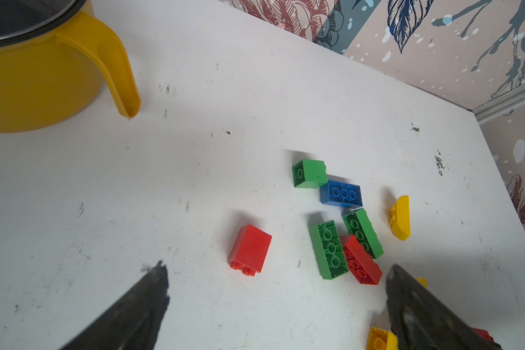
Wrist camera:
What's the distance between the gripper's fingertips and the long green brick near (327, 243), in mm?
The fingertips are 228 mm from the long green brick near (327, 243).
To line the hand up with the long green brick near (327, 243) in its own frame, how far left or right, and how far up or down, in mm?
In the tool frame, pointing the fingers straight at the long green brick near (327, 243) calls for a shift of 69 mm to the right and 154 mm down.
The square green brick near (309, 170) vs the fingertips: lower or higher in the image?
The square green brick near (309, 170) is higher in the image.
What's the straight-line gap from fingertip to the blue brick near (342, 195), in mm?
That's about 278 mm.
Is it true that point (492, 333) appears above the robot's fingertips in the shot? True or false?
False.
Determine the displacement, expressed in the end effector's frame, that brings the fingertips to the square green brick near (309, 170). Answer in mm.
The hand-frame displacement from the fingertips to the square green brick near (309, 170) is 48 mm to the right, 83 mm down and 210 mm forward.
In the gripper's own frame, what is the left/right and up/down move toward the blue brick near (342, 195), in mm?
In the gripper's own frame, pointing the fingers straight at the blue brick near (342, 195) calls for a shift of 105 mm to the right and 132 mm down.
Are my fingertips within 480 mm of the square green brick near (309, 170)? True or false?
true
